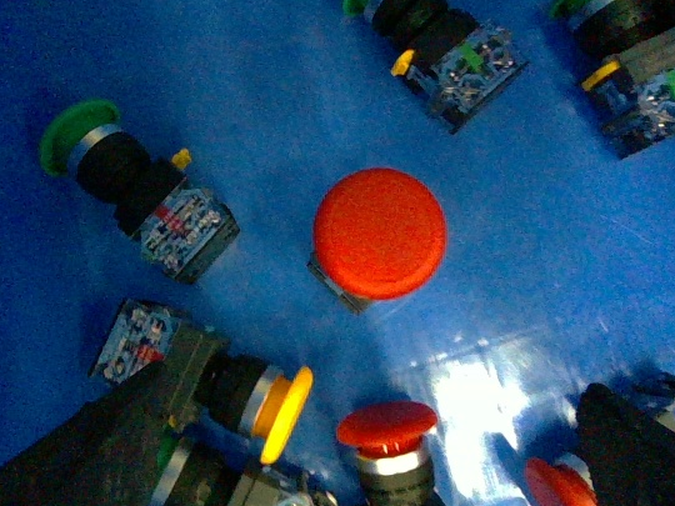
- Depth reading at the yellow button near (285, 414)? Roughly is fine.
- 0.17 metres
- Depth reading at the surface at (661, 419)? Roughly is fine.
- 0.17 metres
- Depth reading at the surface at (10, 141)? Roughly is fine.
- 0.22 metres
